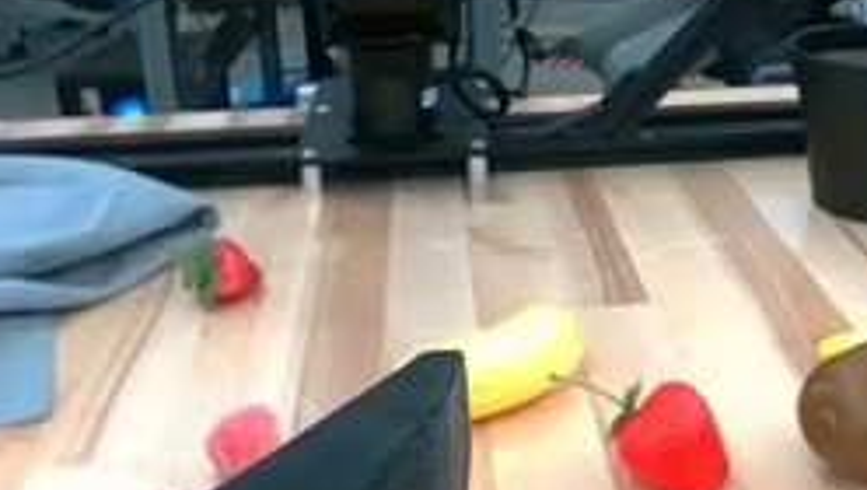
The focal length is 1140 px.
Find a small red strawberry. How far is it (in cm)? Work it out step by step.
Position in the image: (665, 432)
Endpoints: (617, 457), (713, 414)
Size in pixels = sqrt((713 - 617)^2 + (457 - 414)^2) = 105 px
Physical size ≈ 3.9 cm
Depth = focal length * physical size / size in pixels = 1140 * 3.9 / 105 = 42.3 cm
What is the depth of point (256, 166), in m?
0.748
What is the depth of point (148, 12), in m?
1.956
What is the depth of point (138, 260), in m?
0.599
